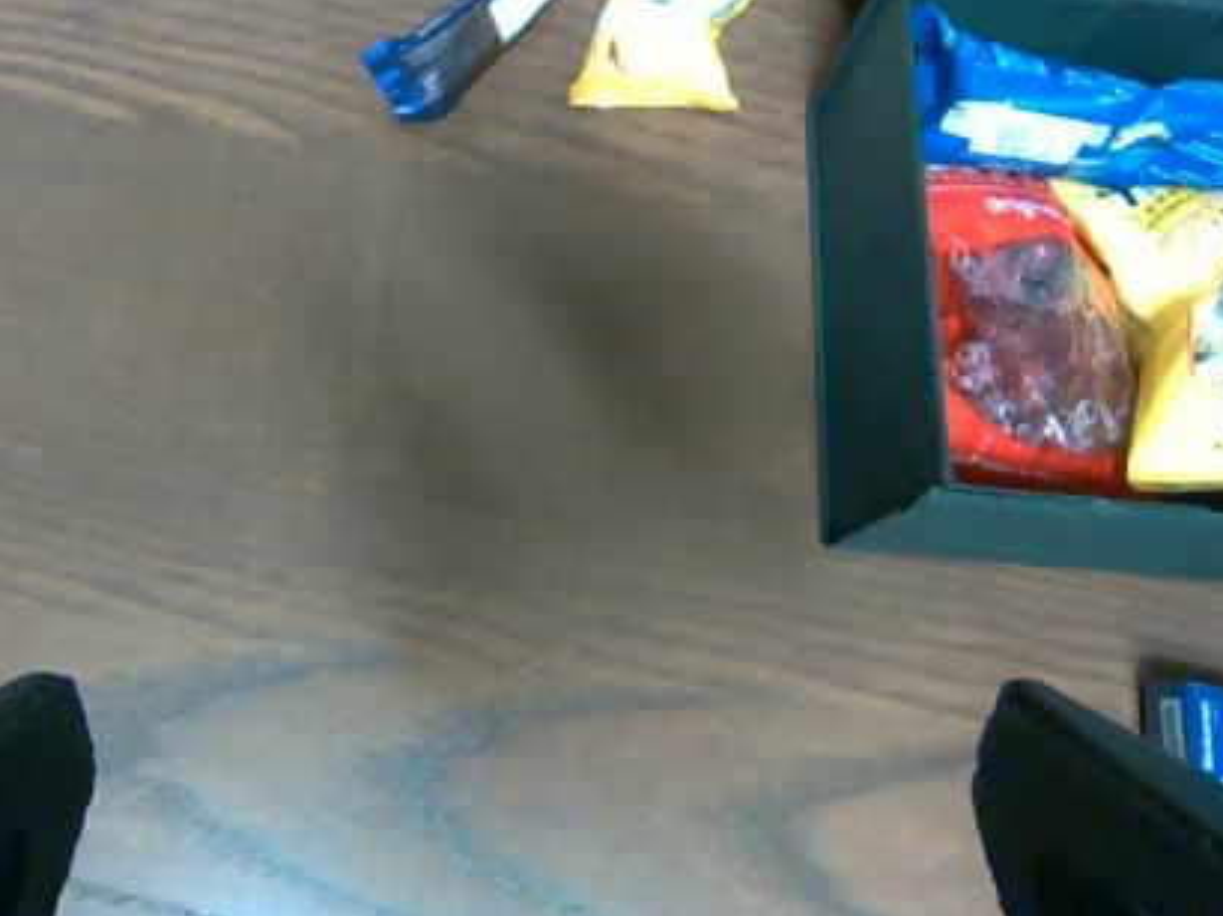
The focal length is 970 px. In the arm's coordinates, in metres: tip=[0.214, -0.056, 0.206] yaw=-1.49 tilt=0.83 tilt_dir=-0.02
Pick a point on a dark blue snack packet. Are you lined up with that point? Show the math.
Dark blue snack packet: at (422, 64)
Where the gripper would land if it went straight down: (446, 750)
Error right in the picture ≈ -0.019 m
Error up in the picture ≈ 0.235 m
Picture right, in the arm's axes = (cos(yaw), sin(yaw)) = (cos(-1.49), sin(-1.49)) = (0.081, -0.997)
Picture up, in the arm's axes = (-sin(yaw), cos(yaw)) = (0.997, 0.081)
Move = error right · picture right + error up · picture up = -0.019 · (0.081, -0.997) + 0.235 · (0.997, 0.081) = (0.233, 0.038) m
New position = tip + move = (0.214, -0.056) + (0.233, 0.038) = (0.447, -0.018) m
Length of the move = √(0.233² + 0.038²) = 0.236 m
Lined up (within 0.02 m)? 0.236 ≥ 0.02, so no
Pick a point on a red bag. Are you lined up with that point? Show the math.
Red bag: at (1039, 377)
Where the gripper would land if it went straight down: (446, 750)
Error right in the picture ≈ 0.186 m
Error up in the picture ≈ 0.114 m
Picture right, in the arm's axes = (cos(yaw), sin(yaw)) = (cos(-1.49), sin(-1.49)) = (0.081, -0.997)
Picture up, in the arm's axes = (-sin(yaw), cos(yaw)) = (0.997, 0.081)
Move = error right · picture right + error up · picture up = 0.186 · (0.081, -0.997) + 0.114 · (0.997, 0.081) = (0.129, -0.176) m
New position = tip + move = (0.214, -0.056) + (0.129, -0.176) = (0.343, -0.232) m
Length of the move = √(0.129² + (-0.176)²) = 0.218 m
Lined up (within 0.02 m)? 0.218 ≥ 0.02, so no
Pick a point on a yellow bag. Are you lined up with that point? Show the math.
Yellow bag: at (654, 64)
Where the gripper would land if it went straight down: (446, 750)
Error right in the picture ≈ 0.068 m
Error up in the picture ≈ 0.243 m
Picture right, in the arm's axes = (cos(yaw), sin(yaw)) = (cos(-1.49), sin(-1.49)) = (0.081, -0.997)
Picture up, in the arm's axes = (-sin(yaw), cos(yaw)) = (0.997, 0.081)
Move = error right · picture right + error up · picture up = 0.068 · (0.081, -0.997) + 0.243 · (0.997, 0.081) = (0.248, -0.048) m
New position = tip + move = (0.214, -0.056) + (0.248, -0.048) = (0.462, -0.104) m
Length of the move = √(0.248² + (-0.048)²) = 0.253 m
Lined up (within 0.02 m)? 0.253 ≥ 0.02, so no
